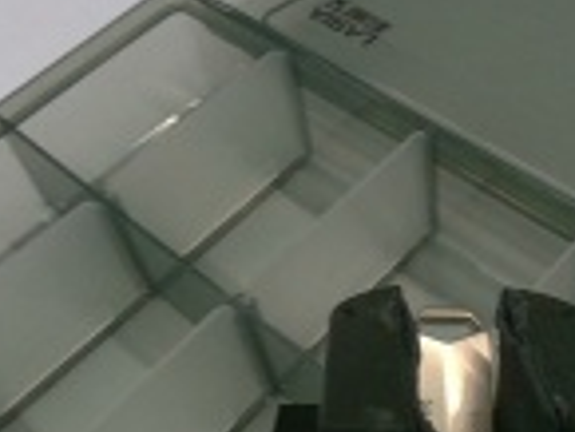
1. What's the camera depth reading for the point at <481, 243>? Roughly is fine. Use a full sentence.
The picture puts the point at <481, 243> at a depth of 23cm.
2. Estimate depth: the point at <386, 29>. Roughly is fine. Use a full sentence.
The distance from the camera to the point at <386, 29> comes out to 28cm.
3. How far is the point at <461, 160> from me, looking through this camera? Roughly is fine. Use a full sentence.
As far as I can tell, the point at <461, 160> is 21cm from the camera.
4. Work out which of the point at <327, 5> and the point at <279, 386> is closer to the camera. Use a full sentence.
Comparing how far the point at <327, 5> and the point at <279, 386> are from the camera, the nearer is the point at <279, 386>.
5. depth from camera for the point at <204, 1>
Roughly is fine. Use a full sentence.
Seen from the camera, the point at <204, 1> lies at a depth of 25cm.
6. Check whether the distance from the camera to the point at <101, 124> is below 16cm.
no
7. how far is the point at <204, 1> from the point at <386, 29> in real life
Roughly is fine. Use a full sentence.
The segment joining the point at <386, 29> and the point at <204, 1> has a length of 6cm.
